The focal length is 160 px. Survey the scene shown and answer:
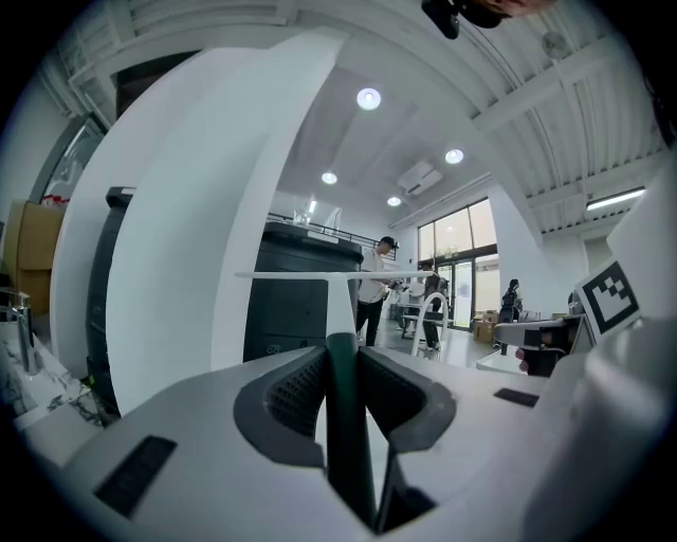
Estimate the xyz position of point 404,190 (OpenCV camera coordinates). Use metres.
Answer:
(2.463, -3.017, 5.494)

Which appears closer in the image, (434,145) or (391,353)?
(391,353)

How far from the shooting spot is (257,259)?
0.570m

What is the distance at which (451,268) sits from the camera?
5.136m

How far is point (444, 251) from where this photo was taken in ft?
17.681

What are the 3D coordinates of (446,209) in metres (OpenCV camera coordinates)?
(4.010, -2.251, 5.141)

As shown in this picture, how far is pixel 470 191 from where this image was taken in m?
3.968

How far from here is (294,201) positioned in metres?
5.615

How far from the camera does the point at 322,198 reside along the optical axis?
5.796 metres

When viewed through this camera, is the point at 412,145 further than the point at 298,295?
Yes

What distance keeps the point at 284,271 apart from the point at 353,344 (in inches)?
21.17

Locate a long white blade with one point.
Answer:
(339, 278)

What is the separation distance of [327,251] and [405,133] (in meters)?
4.921

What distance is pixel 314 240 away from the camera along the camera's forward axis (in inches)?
23.87

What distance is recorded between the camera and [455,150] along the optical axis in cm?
310.8

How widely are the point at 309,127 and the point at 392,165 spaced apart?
287.8 cm

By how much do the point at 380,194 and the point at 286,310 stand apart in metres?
6.561

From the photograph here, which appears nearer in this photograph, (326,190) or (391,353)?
(391,353)
